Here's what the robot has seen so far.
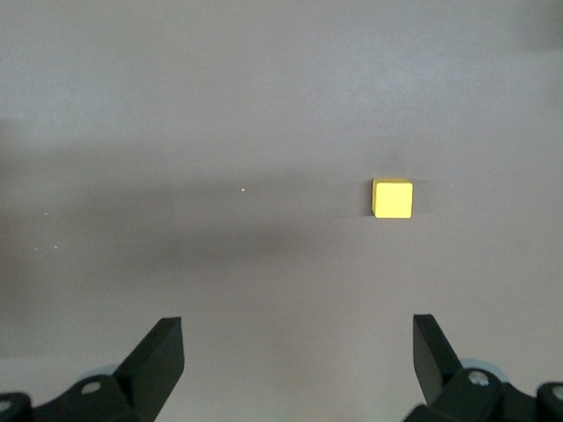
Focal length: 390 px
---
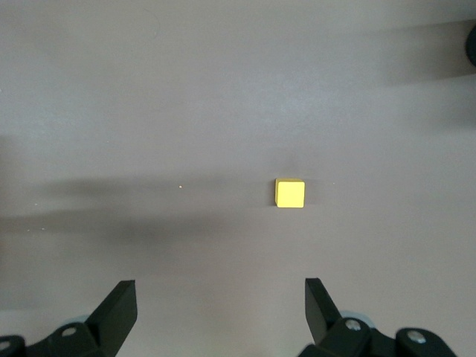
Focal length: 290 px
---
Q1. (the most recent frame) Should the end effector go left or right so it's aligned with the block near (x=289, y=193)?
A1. right

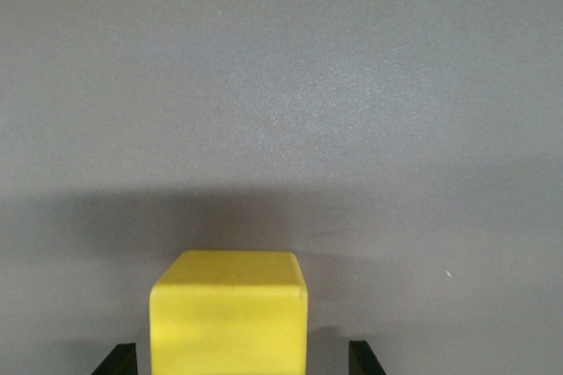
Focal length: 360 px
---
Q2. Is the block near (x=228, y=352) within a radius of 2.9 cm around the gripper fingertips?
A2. no

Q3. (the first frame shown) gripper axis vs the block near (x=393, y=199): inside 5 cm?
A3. no

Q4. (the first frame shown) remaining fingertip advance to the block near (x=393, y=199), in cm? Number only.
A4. 38.5

